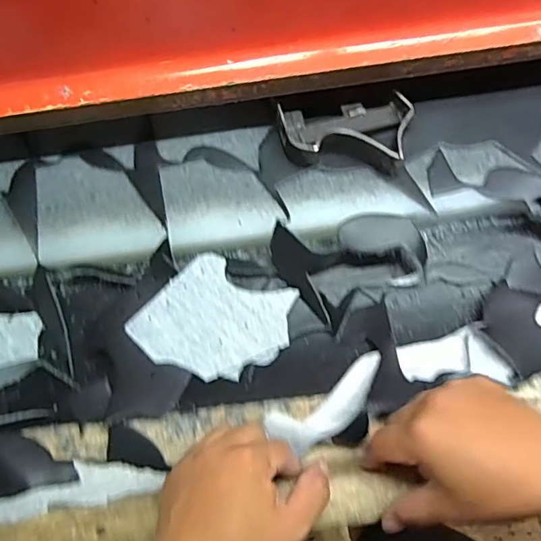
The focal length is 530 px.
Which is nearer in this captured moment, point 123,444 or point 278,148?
point 123,444

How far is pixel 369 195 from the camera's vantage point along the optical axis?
46.3cm

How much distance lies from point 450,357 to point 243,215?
0.21m

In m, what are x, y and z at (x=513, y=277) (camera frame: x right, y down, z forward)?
(0.217, 0.006, 0.471)

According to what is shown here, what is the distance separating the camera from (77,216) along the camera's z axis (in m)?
0.47

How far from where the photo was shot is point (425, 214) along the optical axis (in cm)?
45.6

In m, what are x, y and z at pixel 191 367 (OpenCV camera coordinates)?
(-0.066, 0.081, 0.441)

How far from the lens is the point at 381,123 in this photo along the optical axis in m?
0.47

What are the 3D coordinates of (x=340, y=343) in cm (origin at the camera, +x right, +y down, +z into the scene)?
(6.0, 6.2, 44.8)

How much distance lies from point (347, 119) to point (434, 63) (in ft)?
0.27

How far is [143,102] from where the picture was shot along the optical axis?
428 mm

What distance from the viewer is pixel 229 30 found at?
15.78 inches

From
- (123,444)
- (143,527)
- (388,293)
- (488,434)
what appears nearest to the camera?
(488,434)

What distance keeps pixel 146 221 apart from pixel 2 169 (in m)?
0.15

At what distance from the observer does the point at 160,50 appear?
0.41 m

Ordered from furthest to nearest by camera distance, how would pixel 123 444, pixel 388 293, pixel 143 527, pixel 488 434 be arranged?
pixel 388 293 → pixel 123 444 → pixel 143 527 → pixel 488 434

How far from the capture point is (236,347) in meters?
0.45

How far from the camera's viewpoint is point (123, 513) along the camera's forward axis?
14.79 inches

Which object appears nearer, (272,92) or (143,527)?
(143,527)

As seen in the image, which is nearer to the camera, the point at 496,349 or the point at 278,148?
the point at 496,349

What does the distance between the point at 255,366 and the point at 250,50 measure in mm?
257

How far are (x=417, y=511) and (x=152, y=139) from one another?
371 millimetres

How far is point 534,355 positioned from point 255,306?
23.4cm
